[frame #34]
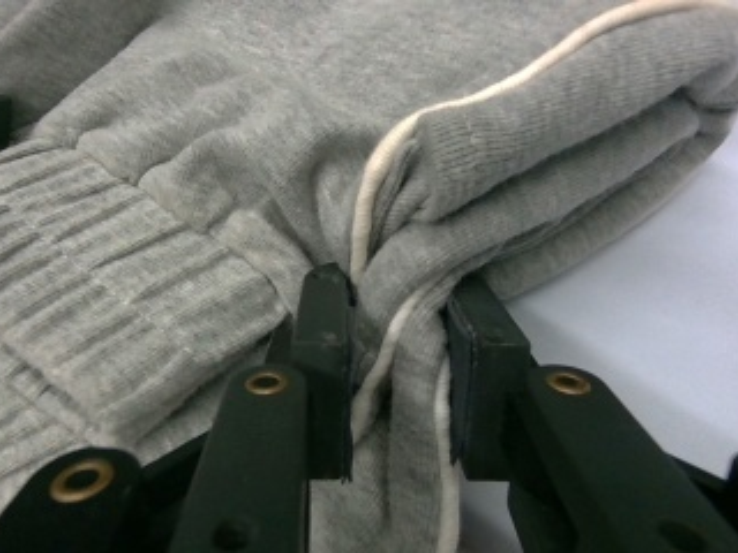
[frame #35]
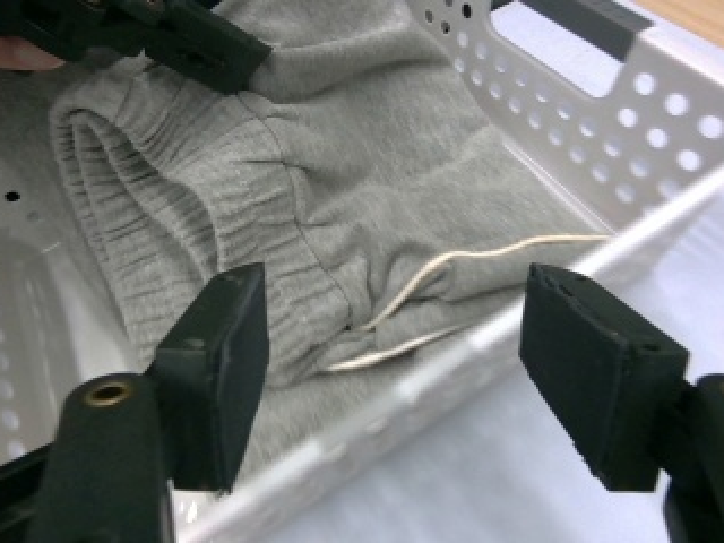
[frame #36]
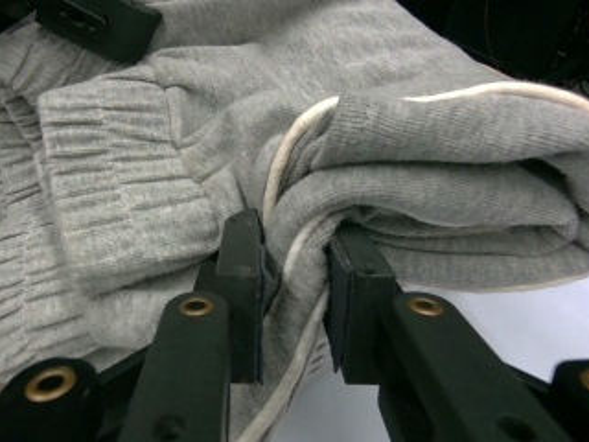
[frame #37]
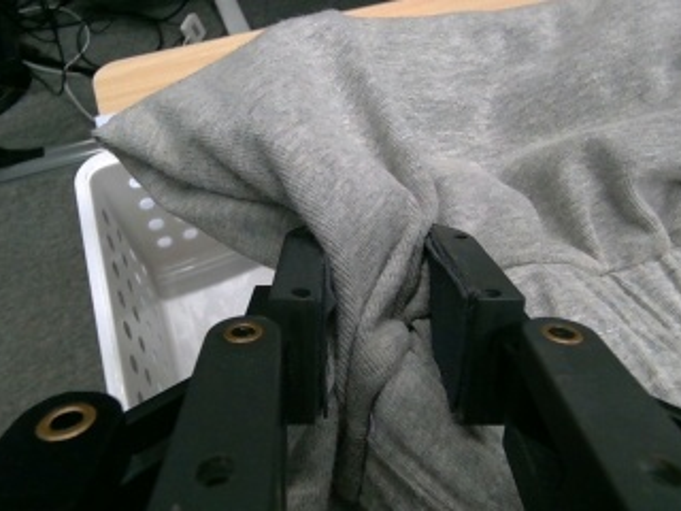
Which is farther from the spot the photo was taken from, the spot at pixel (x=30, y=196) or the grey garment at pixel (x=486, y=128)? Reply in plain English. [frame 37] The spot at pixel (x=30, y=196) is more distant.
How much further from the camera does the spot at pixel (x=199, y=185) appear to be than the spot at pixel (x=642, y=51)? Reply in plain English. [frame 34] 2.2 cm behind.
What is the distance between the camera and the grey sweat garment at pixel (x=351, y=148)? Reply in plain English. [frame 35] Its depth is about 21.6 cm.
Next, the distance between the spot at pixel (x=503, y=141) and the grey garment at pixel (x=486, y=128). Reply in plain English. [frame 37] It's about 0.7 cm.
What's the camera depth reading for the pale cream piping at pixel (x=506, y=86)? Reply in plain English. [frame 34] 7.7 cm, roughly.
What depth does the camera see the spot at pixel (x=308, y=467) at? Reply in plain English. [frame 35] 11.6 cm, roughly.
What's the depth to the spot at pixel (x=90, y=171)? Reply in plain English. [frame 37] That's 21.1 cm.
